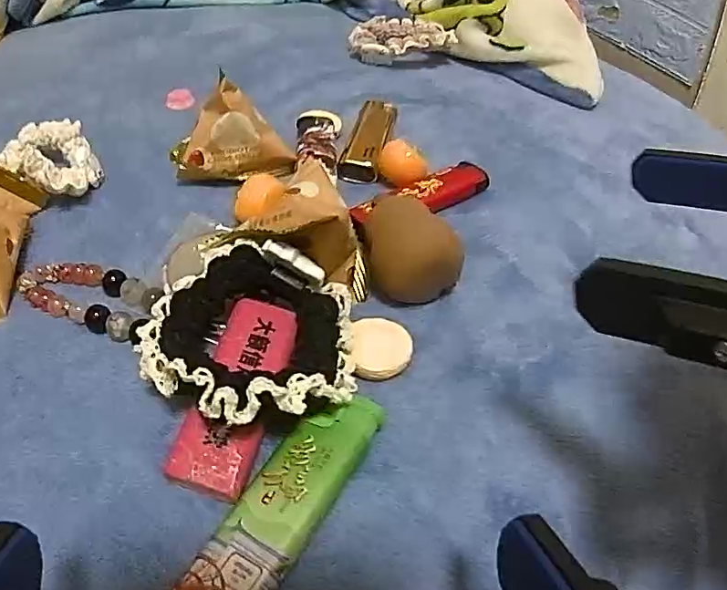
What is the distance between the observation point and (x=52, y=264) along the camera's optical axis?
203mm

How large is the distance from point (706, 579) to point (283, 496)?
0.141 metres

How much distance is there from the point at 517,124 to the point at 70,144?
0.260 metres

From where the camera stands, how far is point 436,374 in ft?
0.614

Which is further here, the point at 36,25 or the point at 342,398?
the point at 36,25

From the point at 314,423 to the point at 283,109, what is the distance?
8.70 inches

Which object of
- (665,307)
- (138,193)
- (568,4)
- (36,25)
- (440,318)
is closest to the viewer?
(665,307)

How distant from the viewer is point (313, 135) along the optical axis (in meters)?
0.275

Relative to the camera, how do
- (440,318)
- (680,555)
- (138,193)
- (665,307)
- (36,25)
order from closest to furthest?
1. (665,307)
2. (680,555)
3. (440,318)
4. (138,193)
5. (36,25)

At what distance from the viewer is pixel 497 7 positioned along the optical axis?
0.373 metres

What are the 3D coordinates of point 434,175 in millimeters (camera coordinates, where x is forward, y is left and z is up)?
(260, -34, 56)

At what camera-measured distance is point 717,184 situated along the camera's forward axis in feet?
0.522

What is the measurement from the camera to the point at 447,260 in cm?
20.0

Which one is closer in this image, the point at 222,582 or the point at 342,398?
the point at 222,582

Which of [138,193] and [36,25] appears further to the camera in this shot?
[36,25]

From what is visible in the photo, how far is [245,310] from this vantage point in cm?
17.7

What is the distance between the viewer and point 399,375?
0.185 metres

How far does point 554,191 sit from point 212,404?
0.709ft

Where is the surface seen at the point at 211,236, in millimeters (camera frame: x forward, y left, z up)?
(206, 57, 23)

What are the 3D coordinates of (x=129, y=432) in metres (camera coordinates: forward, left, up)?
(0.155, 0.070, -0.041)

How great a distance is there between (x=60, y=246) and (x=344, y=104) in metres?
0.192

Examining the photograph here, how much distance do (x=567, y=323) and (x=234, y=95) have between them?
0.172 meters

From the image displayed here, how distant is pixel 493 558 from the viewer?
14.2 centimetres
